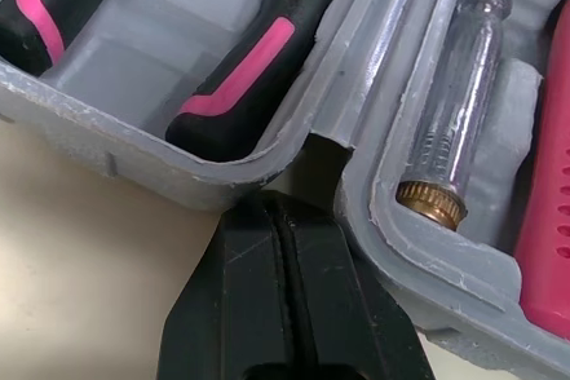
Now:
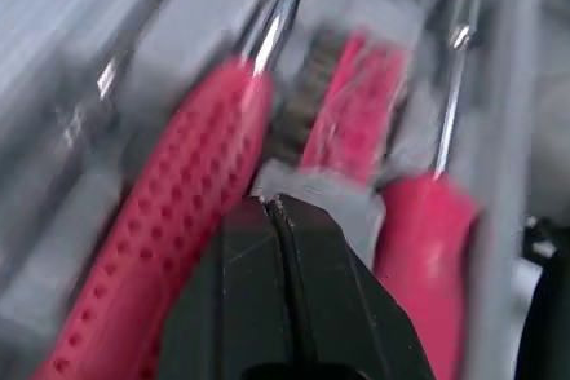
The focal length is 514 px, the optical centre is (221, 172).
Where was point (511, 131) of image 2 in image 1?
out of view
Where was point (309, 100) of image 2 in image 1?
out of view
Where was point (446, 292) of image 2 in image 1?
out of view
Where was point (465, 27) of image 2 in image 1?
out of view
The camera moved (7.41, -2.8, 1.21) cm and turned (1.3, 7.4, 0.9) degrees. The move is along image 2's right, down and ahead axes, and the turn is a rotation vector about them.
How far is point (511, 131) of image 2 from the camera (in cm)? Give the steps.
In image 1: out of view, so can't triangulate
Depth: about 14.3 cm
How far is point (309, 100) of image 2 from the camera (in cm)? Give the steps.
In image 1: out of view, so can't triangulate
Depth: about 13.4 cm
